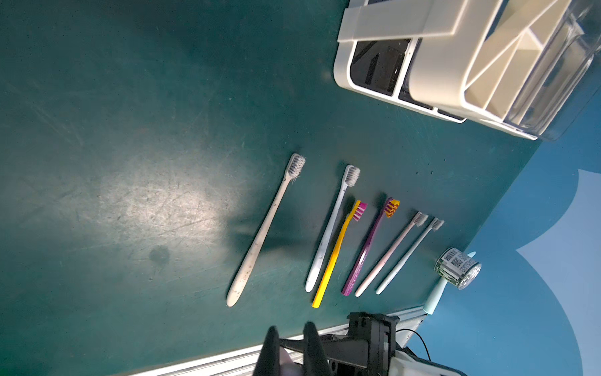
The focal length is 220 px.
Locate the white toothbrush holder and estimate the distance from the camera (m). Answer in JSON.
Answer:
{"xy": [434, 84], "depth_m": 0.136}

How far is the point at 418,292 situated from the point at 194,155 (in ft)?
2.134

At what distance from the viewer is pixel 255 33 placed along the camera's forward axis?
6.53 inches

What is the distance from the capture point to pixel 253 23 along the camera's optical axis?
16.3cm

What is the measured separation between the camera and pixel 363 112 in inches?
9.76

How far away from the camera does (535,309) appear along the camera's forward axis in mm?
551

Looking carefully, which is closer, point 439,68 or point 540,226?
point 439,68

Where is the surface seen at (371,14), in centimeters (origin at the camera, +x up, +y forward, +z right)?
(11.5, 16.9, 5.0)

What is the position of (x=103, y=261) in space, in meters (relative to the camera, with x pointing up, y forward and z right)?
(-0.057, 0.174, -0.163)

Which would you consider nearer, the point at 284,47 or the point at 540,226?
the point at 284,47

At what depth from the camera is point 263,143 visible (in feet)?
0.668

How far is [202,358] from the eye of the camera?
285 millimetres

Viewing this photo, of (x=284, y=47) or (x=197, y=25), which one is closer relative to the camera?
(x=197, y=25)

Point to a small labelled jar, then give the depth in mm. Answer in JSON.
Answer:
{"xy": [457, 268], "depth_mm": 529}

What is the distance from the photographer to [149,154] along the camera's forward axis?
161mm

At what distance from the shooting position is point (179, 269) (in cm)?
21.2

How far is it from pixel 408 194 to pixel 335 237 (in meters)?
0.141

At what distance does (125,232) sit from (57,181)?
0.176 feet

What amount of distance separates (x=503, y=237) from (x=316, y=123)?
65.9 cm
